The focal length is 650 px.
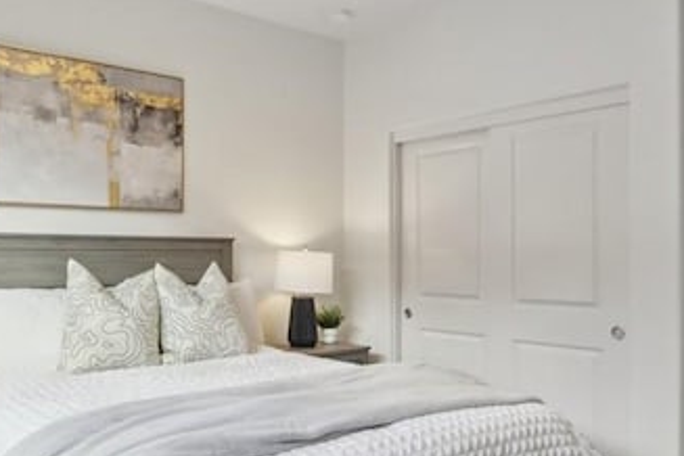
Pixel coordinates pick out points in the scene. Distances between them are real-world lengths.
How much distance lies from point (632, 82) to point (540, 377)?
152 cm

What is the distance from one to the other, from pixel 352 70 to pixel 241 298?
1.85 meters

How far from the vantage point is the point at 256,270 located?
3968mm

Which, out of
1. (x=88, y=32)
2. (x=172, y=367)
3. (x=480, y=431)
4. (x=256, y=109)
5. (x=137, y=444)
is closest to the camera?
(x=137, y=444)

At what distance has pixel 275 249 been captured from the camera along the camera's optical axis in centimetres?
407

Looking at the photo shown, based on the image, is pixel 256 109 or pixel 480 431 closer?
pixel 480 431

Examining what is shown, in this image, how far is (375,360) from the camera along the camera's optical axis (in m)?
4.22

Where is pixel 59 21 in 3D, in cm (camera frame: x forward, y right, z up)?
(320, -141, 102)

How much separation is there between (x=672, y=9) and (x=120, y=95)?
264 cm

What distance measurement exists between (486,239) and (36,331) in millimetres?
2363

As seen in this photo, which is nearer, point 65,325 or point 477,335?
point 65,325

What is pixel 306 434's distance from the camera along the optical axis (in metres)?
1.62

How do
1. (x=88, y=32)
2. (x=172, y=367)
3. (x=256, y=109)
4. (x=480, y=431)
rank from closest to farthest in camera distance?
1. (x=480, y=431)
2. (x=172, y=367)
3. (x=88, y=32)
4. (x=256, y=109)

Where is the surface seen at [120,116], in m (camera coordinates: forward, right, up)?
(3.38, -1.17, 0.58)

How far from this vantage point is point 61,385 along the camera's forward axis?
2247 millimetres

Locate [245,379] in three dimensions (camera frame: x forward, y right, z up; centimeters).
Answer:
(240, -36, -57)

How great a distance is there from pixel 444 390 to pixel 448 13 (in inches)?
97.6

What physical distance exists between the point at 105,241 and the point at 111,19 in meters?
1.17

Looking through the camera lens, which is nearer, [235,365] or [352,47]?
[235,365]

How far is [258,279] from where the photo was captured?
3.98 meters

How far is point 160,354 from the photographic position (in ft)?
9.20

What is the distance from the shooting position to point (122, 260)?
3299mm

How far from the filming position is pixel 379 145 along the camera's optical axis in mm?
4255
